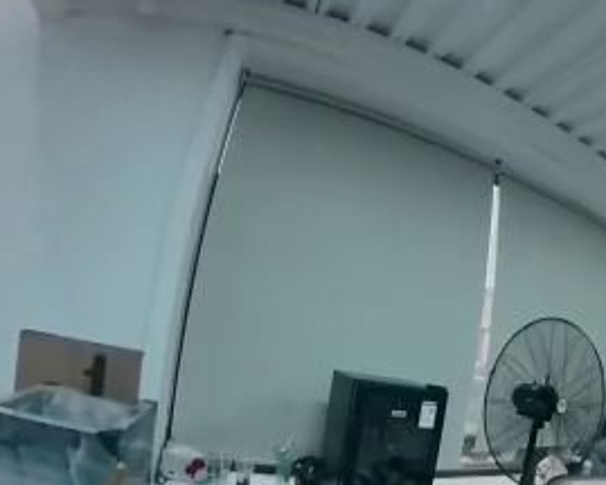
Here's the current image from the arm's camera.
Comparing the surface at 174,59 with the surface at 84,373, the nearer to the camera is the surface at 84,373.
The surface at 194,231 is at a depth of 1.69 metres.
Measured from the camera, the farther of the surface at 176,195 and the surface at 589,296 is the surface at 589,296.
The camera depth at the surface at 188,93 is 1.78 metres.
The surface at 449,267 sits 2.00 metres from the camera.
